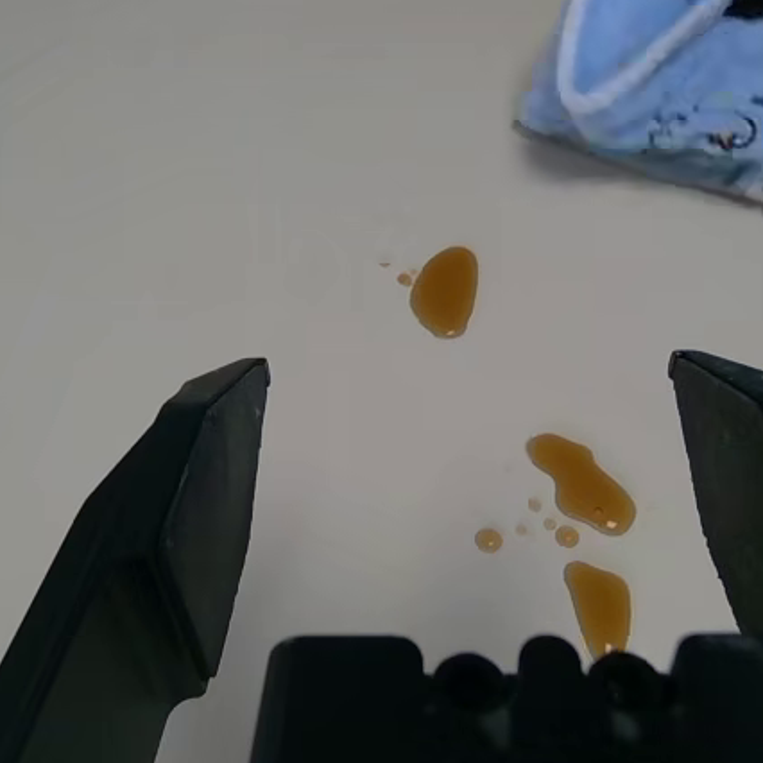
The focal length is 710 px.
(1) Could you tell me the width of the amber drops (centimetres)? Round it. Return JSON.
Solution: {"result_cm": 3}
